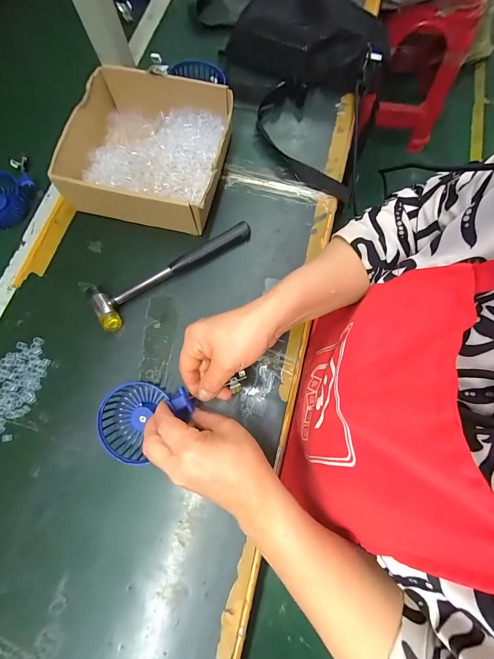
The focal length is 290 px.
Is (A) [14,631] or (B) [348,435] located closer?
(B) [348,435]

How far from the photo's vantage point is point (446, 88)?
1.067 meters

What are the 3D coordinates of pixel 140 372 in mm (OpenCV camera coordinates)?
(-136, 54, 364)

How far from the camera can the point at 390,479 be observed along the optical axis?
216 mm

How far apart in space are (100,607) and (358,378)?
35.5cm

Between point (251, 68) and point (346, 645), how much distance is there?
737 millimetres

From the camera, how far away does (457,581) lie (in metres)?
0.166

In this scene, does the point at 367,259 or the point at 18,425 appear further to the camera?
the point at 18,425

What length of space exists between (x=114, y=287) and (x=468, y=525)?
0.421 meters

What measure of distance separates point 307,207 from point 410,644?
47.3 centimetres

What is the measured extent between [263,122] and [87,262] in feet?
1.176

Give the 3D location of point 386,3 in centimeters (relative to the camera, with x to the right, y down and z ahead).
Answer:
(40.0, -93.1, 81.9)

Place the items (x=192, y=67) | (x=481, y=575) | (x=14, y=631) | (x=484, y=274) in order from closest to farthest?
(x=481, y=575) → (x=484, y=274) → (x=14, y=631) → (x=192, y=67)

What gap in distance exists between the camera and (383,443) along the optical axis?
0.223 metres

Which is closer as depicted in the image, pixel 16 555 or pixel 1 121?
pixel 16 555

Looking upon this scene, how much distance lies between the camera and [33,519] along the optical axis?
316mm

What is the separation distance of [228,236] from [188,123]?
185mm

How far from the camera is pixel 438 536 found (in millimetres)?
180

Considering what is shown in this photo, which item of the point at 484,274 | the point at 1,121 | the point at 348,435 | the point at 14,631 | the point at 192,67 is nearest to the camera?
the point at 484,274

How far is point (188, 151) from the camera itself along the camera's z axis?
0.423 meters

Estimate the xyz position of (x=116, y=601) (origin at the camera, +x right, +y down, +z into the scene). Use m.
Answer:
(-0.137, 0.285, 0.300)

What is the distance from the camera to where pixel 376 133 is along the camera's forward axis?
1160mm

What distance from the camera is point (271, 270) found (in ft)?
1.348
